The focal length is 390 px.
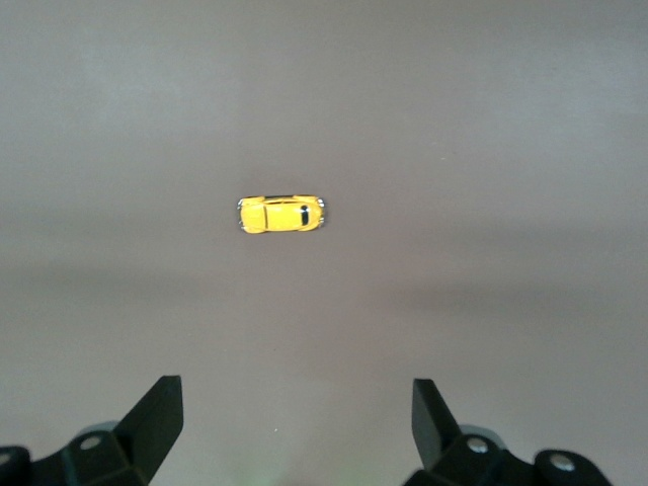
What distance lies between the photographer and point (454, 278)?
54.0 cm

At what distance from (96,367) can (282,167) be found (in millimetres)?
419

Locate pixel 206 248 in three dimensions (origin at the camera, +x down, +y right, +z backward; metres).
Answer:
(0.006, -0.167, -0.541)

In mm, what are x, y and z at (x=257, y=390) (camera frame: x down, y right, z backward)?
(222, -105, -594)

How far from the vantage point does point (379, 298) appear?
1.807 ft

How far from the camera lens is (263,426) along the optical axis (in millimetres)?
610

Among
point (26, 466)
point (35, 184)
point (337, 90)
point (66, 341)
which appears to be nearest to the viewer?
point (26, 466)

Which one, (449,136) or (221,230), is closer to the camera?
(449,136)

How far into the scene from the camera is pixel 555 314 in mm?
547

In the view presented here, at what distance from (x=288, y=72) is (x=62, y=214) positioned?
0.363 metres

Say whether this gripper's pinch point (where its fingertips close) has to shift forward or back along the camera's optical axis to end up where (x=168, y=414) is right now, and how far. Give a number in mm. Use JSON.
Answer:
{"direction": "back", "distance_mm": 26}

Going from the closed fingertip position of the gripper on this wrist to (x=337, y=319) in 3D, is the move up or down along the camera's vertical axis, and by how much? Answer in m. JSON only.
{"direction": "down", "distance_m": 0.047}

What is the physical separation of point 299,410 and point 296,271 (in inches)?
8.82

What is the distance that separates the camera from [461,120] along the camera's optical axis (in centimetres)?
49.0

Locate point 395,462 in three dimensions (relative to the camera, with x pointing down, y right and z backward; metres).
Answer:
(0.346, 0.109, -0.619)

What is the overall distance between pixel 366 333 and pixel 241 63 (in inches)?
15.60

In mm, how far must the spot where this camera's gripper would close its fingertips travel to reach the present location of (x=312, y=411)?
479

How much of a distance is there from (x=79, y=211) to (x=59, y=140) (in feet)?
0.311

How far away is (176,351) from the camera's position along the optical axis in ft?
1.908

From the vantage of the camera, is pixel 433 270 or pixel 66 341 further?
pixel 66 341

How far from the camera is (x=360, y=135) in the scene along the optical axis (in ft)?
1.633

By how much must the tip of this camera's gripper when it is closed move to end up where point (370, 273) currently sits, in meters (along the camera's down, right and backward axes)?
(-0.019, 0.071, -0.379)

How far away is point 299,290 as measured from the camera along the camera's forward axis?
552mm

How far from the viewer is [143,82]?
0.489 metres

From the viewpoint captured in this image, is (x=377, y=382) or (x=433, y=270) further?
(x=377, y=382)

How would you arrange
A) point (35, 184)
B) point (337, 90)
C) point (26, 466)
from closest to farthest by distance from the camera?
point (26, 466) → point (337, 90) → point (35, 184)

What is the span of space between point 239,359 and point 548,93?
54.9cm
